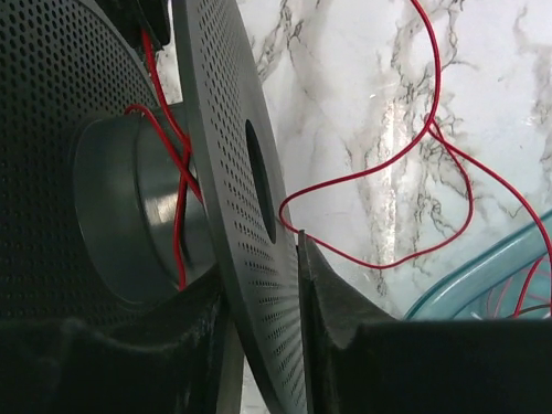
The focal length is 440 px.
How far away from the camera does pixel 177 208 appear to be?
155mm

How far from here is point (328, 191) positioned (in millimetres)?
285

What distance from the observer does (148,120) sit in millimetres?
167

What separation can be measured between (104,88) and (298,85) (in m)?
0.15

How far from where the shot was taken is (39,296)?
0.13 metres

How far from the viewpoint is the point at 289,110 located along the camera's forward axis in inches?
11.75

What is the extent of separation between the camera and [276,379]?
111mm

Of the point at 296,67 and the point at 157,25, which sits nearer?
the point at 157,25

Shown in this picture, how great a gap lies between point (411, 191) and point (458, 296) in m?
0.10

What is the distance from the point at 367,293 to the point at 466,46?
0.594 feet

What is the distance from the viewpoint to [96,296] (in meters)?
0.15

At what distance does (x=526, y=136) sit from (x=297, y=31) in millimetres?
172

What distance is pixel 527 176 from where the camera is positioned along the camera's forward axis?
0.886ft

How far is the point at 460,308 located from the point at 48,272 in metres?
0.16

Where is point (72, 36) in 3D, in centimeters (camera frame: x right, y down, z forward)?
(-7.5, -6.3, 16.0)

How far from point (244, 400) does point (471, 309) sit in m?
0.15

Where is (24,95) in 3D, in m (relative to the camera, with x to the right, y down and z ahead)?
(-0.077, -0.034, 0.134)

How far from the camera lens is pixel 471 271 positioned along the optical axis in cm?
18.6

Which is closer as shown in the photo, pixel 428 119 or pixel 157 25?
pixel 157 25

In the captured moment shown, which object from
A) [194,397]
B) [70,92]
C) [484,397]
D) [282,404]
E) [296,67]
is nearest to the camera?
[484,397]

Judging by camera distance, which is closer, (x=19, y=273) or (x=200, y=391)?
(x=200, y=391)

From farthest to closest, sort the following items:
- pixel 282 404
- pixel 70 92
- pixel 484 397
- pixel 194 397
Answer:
pixel 70 92 → pixel 282 404 → pixel 194 397 → pixel 484 397

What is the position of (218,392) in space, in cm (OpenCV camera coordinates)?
(-1.1, 3.6, 8.6)
